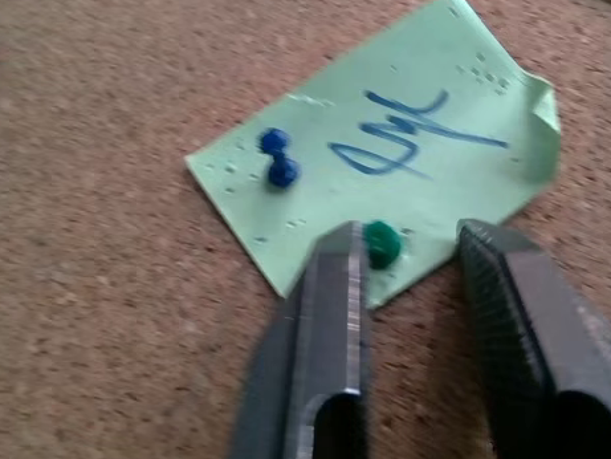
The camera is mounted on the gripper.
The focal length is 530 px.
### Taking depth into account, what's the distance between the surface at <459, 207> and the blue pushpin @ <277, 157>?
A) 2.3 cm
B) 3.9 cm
B

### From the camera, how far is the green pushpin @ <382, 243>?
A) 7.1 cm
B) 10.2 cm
B

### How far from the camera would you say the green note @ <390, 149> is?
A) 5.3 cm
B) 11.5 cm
B

